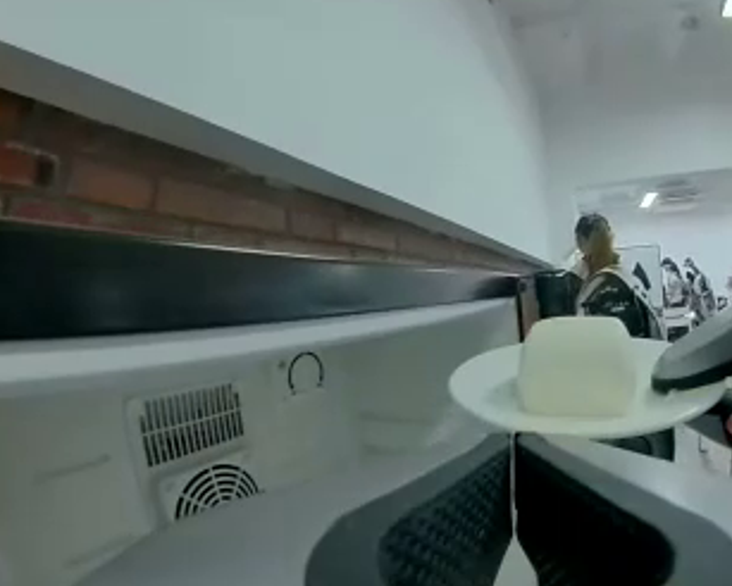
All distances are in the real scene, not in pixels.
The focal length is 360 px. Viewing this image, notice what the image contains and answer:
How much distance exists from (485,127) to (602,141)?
191.6cm

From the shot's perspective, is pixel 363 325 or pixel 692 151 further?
pixel 692 151

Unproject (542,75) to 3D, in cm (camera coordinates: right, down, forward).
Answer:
(132.9, -183.9, 241.8)

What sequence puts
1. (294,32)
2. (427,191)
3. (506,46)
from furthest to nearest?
(506,46), (427,191), (294,32)

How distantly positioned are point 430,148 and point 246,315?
87.2 cm

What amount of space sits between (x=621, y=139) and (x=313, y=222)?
9.399ft

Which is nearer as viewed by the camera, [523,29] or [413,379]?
[413,379]

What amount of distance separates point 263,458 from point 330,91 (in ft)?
1.726

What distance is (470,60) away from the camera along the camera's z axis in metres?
1.178

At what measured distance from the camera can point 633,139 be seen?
2.215m

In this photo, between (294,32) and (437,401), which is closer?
(437,401)

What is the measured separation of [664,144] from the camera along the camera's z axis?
2.062 m

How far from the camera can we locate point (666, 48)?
180.4 cm

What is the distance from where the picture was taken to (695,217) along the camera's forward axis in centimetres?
308.8

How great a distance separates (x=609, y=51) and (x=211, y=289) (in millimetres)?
3335

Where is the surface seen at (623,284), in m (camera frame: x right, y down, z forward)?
(0.901, -0.019, 1.058)

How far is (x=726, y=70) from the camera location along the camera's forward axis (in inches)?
63.44

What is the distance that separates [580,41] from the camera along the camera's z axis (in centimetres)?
194.4

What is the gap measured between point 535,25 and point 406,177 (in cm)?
215.9

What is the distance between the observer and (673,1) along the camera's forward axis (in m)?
1.302

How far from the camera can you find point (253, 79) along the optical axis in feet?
1.460

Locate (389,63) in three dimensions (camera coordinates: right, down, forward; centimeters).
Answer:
(2.2, -50.0, 72.2)

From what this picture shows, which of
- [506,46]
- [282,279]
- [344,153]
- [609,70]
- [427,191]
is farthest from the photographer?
[609,70]
